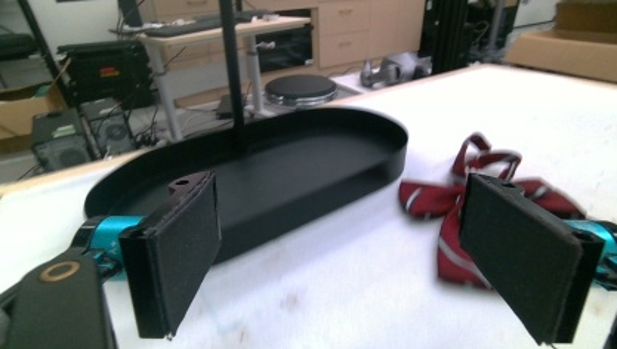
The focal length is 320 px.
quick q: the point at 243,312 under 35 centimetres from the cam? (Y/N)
Y
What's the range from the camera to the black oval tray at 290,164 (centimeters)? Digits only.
33.8
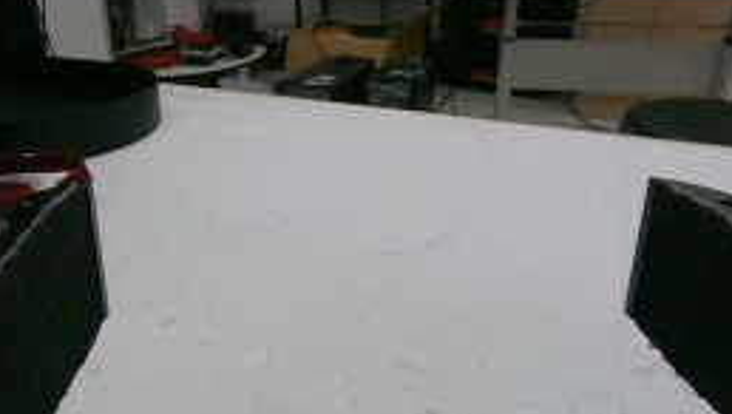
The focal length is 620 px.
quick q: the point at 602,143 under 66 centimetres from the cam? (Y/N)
Y
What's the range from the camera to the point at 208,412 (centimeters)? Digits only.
18.0
